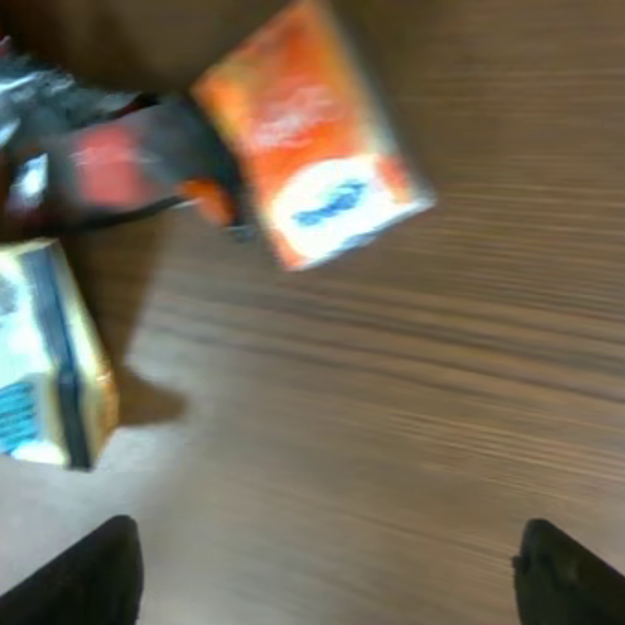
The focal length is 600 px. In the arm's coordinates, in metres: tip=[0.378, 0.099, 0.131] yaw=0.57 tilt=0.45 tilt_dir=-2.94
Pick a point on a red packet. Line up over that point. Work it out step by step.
Red packet: at (288, 100)
Going straight down, the gripper lands at: (487, 330)
Error right in the image ≈ -0.062 m
Error up in the image ≈ 0.079 m
Image right, in the arm's axes = (cos(yaw), sin(yaw)) = (cos(0.57), sin(0.57)) = (0.842, 0.540)
Image up, in the arm's axes = (-sin(yaw), cos(yaw)) = (-0.540, 0.842)
Move = error right × image right + error up × image up = -0.062 × (0.842, 0.540) + 0.079 × (-0.540, 0.842) = (-0.095, 0.033) m
Goal = tip + move = (0.378, 0.099) + (-0.095, 0.033) = (0.283, 0.132) m
Length of the move = √((-0.095)² + 0.033²) = 0.101 m
Lined up already (within 0.02 m)? 0.101 ≥ 0.02, so no
